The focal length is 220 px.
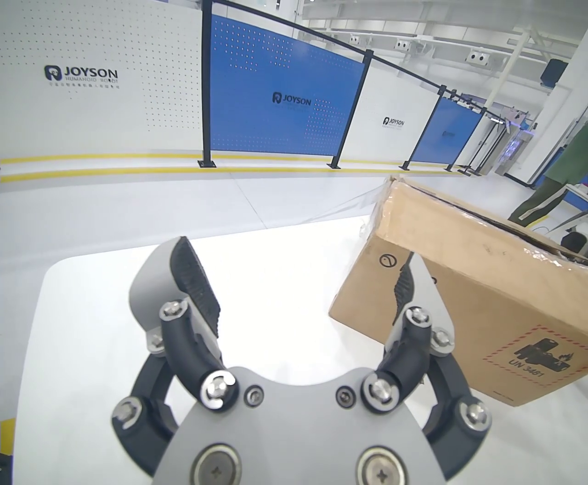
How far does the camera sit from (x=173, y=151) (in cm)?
171.8

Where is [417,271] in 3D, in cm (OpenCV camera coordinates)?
(5.8, 1.4, 10.6)

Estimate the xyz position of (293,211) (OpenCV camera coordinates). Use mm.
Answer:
(-28, -234, 1660)

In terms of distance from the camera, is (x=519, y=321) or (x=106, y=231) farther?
(x=106, y=231)

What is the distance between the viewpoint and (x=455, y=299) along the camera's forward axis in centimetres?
22.5

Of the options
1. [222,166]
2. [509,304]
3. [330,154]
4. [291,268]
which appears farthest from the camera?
[330,154]

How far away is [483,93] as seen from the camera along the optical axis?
4.163m

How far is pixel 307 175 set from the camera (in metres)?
2.204

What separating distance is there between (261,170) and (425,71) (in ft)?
17.012

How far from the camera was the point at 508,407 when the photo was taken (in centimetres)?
28.0

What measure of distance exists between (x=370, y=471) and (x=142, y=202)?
1716 mm

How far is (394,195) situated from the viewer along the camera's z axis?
0.978 feet

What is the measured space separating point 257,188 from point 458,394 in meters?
1.837

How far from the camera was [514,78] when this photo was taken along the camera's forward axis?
149.47 inches

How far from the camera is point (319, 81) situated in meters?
1.880

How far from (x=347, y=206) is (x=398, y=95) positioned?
5.158 feet

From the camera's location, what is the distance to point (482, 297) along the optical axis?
21.4 centimetres

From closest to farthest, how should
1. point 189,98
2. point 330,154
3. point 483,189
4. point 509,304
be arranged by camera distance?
point 509,304 → point 189,98 → point 330,154 → point 483,189

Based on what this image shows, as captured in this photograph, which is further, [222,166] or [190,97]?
[222,166]

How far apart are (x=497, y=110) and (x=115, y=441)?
6.243 m

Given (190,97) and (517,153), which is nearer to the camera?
(190,97)

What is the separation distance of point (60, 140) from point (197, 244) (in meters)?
1.823

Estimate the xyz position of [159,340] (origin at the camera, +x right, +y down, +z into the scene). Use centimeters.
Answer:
(-5.2, 3.7, 8.1)
